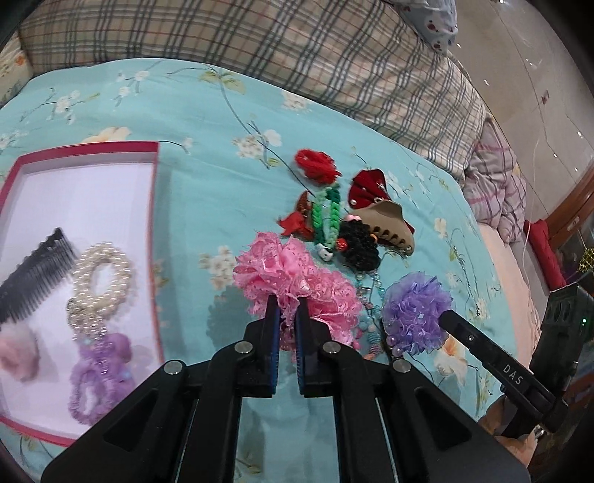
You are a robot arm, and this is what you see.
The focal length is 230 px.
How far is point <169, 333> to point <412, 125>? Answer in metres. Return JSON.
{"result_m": 0.657}
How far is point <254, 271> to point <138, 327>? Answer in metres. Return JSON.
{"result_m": 0.115}
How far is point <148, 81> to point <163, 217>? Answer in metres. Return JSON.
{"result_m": 0.242}
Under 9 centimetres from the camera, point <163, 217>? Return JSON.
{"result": false}
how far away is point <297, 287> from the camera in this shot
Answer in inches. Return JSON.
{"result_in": 4.8}
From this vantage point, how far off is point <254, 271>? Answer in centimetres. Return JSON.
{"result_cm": 12.9}
